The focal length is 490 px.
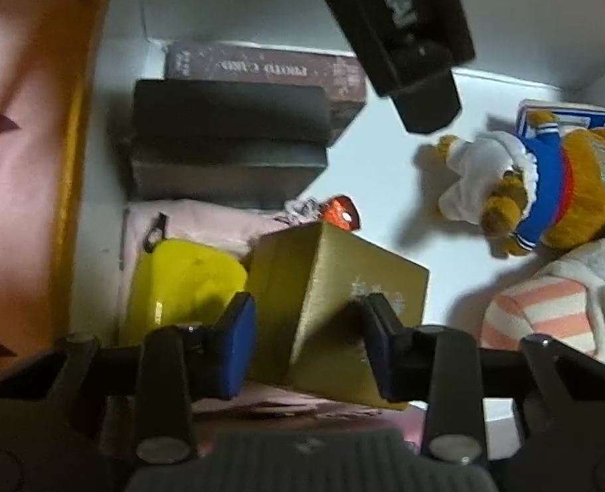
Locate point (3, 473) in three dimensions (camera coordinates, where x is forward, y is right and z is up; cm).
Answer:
(4.9, -3.7, -2.9)

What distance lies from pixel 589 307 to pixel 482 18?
0.513ft

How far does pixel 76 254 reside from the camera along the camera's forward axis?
141mm

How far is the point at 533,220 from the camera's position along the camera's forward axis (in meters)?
0.239

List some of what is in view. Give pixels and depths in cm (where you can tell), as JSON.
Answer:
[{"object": "bear", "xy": [552, 192], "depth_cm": 23.0}, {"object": "small red trinket", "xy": [343, 211]}, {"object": "maroon box", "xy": [253, 66], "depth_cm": 19.3}, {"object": "tilted gold box", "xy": [339, 272], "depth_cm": 16.5}]

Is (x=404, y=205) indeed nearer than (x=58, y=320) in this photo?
No

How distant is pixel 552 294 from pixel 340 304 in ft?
0.396

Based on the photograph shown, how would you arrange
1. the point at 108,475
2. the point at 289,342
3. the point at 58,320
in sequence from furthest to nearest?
the point at 289,342 → the point at 58,320 → the point at 108,475

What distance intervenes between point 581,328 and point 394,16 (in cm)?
19.7

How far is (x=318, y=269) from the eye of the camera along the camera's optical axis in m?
0.160

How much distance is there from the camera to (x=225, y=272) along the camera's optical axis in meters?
0.191

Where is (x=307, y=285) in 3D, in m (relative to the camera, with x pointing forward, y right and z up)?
(0.158, 0.001, -0.013)

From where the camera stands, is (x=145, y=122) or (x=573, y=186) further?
(x=573, y=186)

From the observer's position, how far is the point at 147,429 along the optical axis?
0.065 m

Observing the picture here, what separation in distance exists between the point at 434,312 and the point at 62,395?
21.5 cm

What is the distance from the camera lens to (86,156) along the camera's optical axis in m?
0.148

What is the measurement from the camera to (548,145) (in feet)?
0.763

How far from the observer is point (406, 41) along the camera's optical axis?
0.077 m
